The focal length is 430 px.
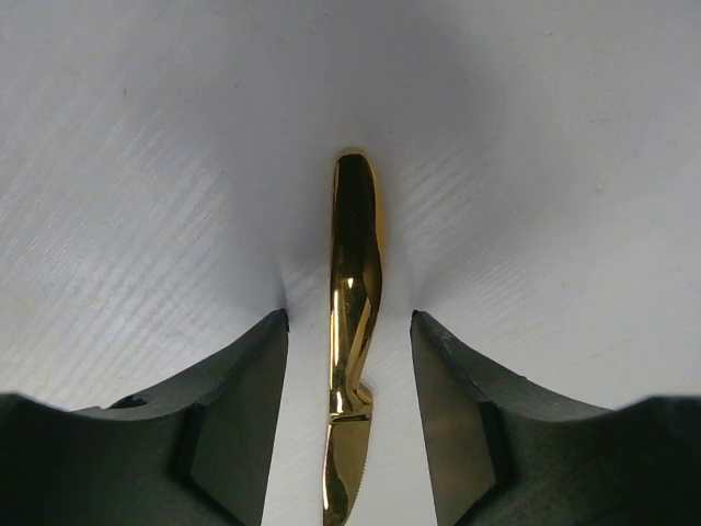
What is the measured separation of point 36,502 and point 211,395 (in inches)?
1.62

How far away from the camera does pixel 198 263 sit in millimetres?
135

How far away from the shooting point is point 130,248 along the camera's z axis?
130mm

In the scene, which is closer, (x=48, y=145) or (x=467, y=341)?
(x=48, y=145)

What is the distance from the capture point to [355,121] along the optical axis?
116 millimetres

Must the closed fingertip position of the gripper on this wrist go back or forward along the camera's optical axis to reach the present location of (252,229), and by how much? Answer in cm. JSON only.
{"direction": "back", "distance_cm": 1.9}

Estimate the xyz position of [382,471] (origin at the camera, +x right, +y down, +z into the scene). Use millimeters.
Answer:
(14, 96, 204)

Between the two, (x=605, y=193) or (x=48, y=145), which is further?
(x=605, y=193)

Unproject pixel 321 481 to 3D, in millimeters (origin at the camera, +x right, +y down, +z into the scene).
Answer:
(-15, 101, 205)

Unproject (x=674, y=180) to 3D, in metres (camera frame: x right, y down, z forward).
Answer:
(0.101, -0.028, 0.134)

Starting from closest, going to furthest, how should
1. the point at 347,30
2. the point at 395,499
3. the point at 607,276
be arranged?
the point at 347,30
the point at 607,276
the point at 395,499

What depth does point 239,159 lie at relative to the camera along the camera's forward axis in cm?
11.9

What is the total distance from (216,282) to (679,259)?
16.1 cm

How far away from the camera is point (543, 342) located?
0.167m

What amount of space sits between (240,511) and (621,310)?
0.150 meters

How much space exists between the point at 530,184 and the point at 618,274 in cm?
5.4

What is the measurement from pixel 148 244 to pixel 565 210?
0.131 meters

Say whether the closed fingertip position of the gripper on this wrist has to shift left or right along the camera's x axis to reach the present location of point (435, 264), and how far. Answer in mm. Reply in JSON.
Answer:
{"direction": "right", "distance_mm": 29}

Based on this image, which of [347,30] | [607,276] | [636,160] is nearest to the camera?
[347,30]

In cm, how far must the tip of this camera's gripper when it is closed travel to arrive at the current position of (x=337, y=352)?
1.4

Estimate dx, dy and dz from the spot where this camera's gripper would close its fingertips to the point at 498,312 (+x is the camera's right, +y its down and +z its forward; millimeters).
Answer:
(55, -1, 7)

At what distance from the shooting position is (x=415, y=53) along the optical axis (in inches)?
4.25

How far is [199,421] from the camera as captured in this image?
2.49 inches

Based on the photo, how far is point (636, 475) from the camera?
0.034 meters

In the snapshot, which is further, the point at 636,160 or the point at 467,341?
the point at 467,341

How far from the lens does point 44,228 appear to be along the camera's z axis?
0.409 ft

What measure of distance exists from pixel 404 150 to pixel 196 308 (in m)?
0.085
